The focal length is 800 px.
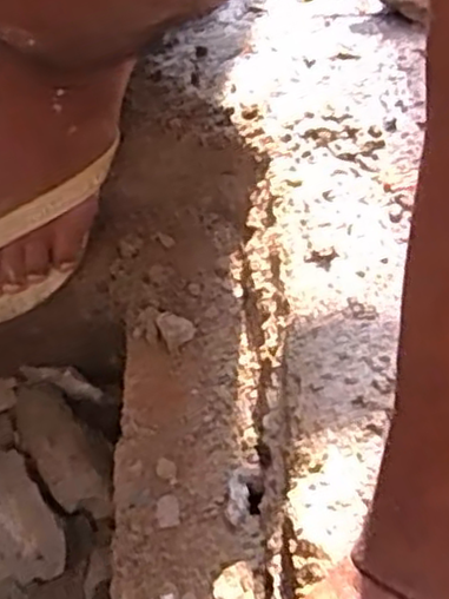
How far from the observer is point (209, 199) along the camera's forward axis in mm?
578

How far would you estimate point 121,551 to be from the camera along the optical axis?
45.4cm

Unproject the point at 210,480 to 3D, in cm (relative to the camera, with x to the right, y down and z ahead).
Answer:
(-0.9, 10.5, 47.7)

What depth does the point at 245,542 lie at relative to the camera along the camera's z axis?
457 mm

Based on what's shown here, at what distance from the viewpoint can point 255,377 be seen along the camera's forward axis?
1.683 feet

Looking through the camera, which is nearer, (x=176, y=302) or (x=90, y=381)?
(x=176, y=302)

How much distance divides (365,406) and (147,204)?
234mm

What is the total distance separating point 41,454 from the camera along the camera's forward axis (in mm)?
597

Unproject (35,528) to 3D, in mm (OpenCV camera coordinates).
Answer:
(-134, 162, 572)

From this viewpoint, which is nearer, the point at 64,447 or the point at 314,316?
the point at 314,316

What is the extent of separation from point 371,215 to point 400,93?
118 millimetres

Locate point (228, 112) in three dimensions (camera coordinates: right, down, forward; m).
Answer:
(0.002, -0.131, 0.557)

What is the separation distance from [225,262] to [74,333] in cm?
13.5

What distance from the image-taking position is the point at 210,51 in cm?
59.4

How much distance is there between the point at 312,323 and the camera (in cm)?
46.4

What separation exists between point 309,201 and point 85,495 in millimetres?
259

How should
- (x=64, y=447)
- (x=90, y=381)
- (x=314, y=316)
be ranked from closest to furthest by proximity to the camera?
(x=314, y=316) → (x=64, y=447) → (x=90, y=381)

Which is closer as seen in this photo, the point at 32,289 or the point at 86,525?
the point at 32,289

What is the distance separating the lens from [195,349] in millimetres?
524

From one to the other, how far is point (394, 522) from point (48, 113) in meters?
0.319

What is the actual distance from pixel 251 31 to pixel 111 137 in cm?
16.5

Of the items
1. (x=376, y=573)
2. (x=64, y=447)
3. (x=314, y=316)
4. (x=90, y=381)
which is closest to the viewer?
(x=376, y=573)

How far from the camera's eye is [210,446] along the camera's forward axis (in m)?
0.490
